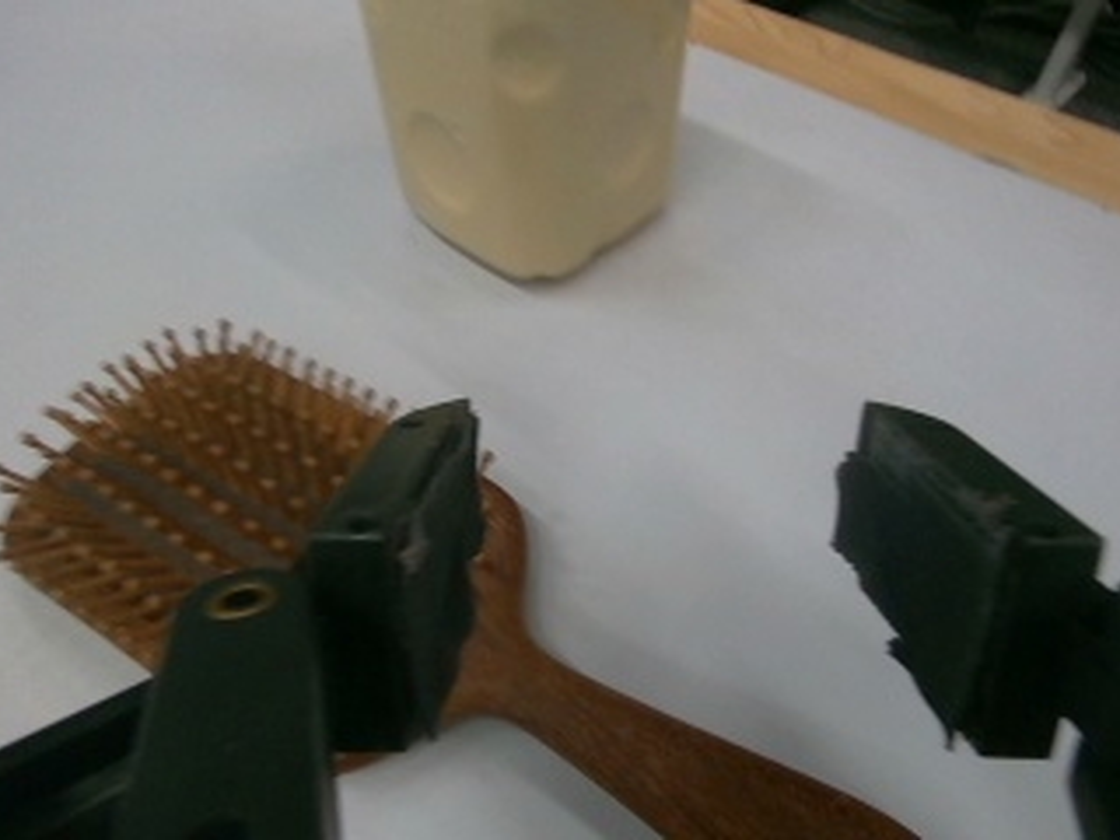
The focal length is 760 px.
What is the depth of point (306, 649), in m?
0.062
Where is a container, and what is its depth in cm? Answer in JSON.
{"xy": [530, 85], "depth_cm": 20.5}
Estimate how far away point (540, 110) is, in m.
0.210
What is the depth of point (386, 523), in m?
0.072
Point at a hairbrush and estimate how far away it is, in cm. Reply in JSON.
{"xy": [225, 432], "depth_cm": 19.4}
